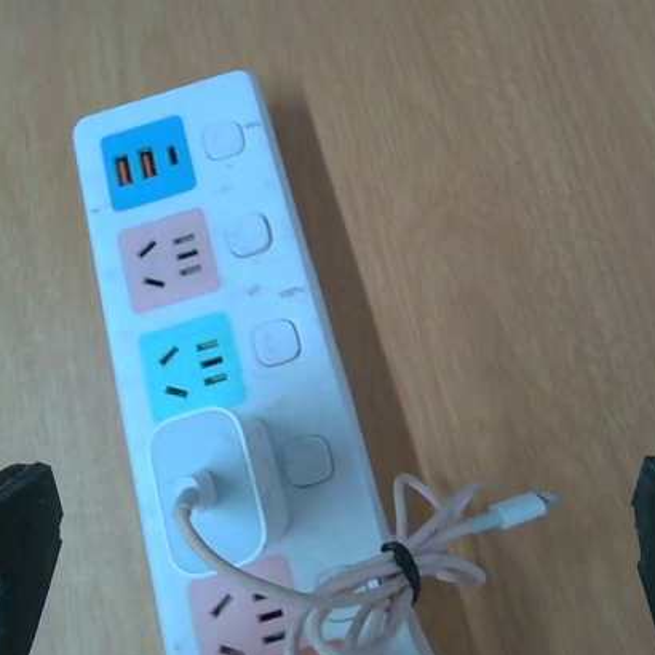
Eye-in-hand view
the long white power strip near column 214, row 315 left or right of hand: Left.
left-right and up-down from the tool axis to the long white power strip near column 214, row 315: Left: 1.8 inches, down: 1.5 inches.
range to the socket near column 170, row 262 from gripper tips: 6.1 inches.
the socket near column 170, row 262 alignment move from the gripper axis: Left: 2.6 inches, down: 1.0 inches.
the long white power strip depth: 8.8 inches.
